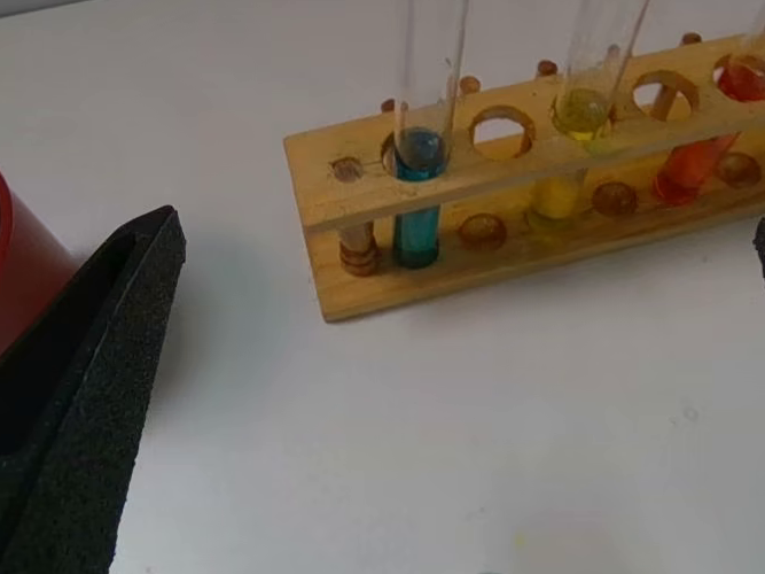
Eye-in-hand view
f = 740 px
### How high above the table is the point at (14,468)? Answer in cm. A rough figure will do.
~22 centimeters.

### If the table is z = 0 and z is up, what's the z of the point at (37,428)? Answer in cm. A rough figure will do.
~22 centimeters.

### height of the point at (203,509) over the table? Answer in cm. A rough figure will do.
~0 centimeters.

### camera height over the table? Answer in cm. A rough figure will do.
~29 centimeters.

